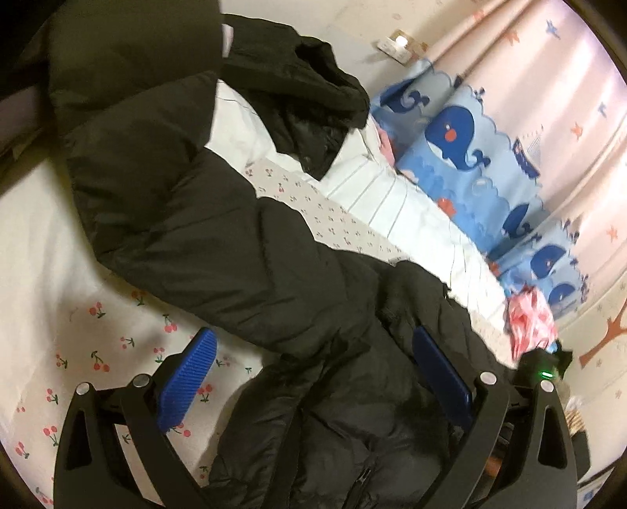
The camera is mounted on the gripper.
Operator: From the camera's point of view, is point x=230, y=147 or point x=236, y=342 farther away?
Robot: The more distant is point x=230, y=147.
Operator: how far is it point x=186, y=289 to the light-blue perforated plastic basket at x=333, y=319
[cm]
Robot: I can't spot any light-blue perforated plastic basket.
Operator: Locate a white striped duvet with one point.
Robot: x=392, y=196
